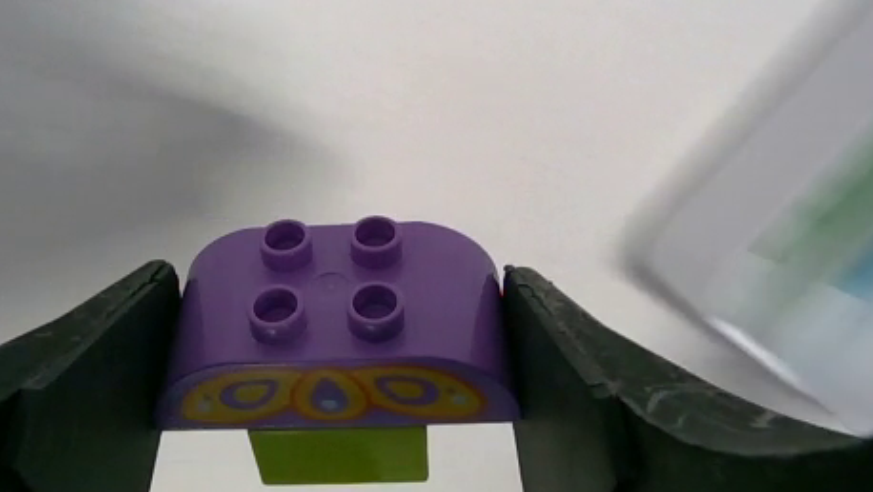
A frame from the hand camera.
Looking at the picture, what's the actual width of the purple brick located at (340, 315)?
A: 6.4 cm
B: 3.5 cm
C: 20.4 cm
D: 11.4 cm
B: 3.5 cm
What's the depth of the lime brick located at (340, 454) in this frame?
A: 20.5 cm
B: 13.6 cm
B: 13.6 cm
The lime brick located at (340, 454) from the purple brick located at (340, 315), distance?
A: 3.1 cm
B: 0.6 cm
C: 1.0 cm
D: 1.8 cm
A: 3.1 cm
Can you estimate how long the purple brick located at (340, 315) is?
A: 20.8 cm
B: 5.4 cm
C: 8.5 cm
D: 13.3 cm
B: 5.4 cm
